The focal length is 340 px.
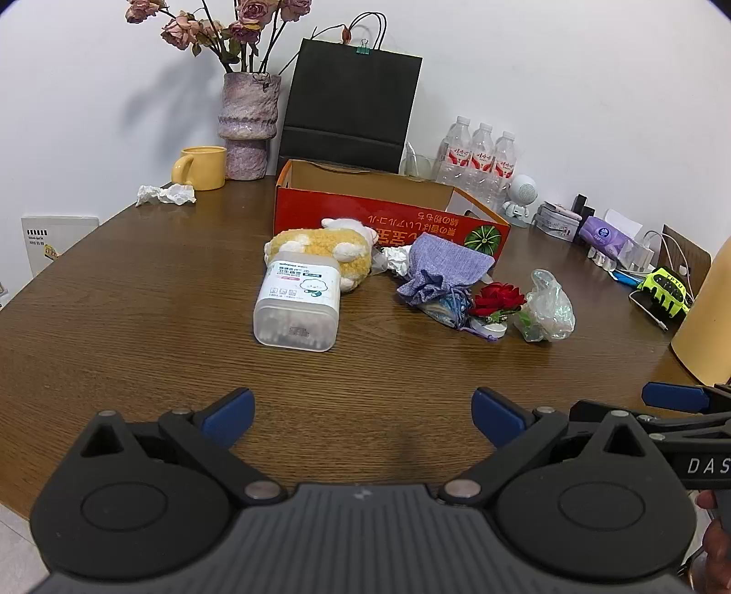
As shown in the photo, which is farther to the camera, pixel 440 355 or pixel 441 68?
pixel 441 68

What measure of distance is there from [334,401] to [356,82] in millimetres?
632

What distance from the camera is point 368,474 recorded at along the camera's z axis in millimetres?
181

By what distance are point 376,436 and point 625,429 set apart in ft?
0.520

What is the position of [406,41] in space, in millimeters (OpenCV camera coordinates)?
(99, -617, 617)

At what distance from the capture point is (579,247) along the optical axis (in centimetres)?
79.5

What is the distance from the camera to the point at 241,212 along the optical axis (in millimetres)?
505

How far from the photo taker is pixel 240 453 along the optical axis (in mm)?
177

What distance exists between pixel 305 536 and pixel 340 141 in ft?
2.335

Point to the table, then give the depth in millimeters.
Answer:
(136, 320), 251 millimeters

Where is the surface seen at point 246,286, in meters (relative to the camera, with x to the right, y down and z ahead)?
(-0.116, -0.020, 0.327)

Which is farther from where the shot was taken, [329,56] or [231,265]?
[329,56]

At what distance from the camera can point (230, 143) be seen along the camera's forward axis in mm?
633

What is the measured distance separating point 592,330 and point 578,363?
0.113 meters

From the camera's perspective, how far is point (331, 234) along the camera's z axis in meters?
0.329

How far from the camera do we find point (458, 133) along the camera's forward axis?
718 millimetres

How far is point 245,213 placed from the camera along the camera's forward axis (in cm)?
50.3

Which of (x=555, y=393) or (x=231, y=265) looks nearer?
(x=555, y=393)
